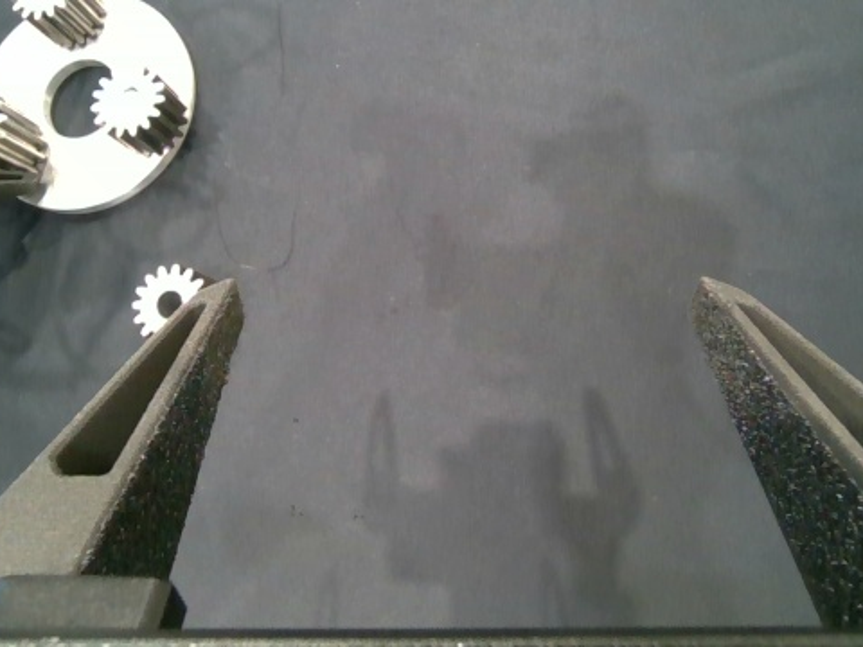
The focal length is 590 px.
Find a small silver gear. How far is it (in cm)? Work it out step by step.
Location: (171, 286)
Edge pixels: (134, 321), (187, 268)
Apparent size = √((187 − 134)² + (321 − 268)²) = 75 px
Physical size ≈ 3.9 cm
Depth = focal length × physical size ÷ apparent size = 590 × 3.9 ÷ 75 = 30.7 cm
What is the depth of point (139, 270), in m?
0.334
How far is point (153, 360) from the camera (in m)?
0.097
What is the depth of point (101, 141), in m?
0.341
